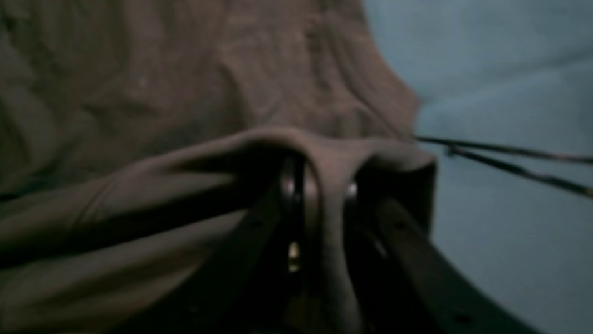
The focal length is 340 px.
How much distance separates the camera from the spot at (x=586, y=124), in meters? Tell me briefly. 0.165 m.
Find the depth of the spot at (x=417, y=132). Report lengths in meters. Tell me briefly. It's about 0.189 m away.
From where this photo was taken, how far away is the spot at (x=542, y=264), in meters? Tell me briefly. Depth: 0.158 m.
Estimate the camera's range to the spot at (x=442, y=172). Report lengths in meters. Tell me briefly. Maybe 0.182 m.
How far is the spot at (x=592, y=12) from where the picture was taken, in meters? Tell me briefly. That's 0.173 m.
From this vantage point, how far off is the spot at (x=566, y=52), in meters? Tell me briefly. Estimated at 0.174 m.
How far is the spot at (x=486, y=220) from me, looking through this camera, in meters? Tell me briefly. Roughly 0.170 m from the viewpoint.
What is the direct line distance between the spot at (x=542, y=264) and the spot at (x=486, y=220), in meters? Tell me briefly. Estimated: 0.034 m.
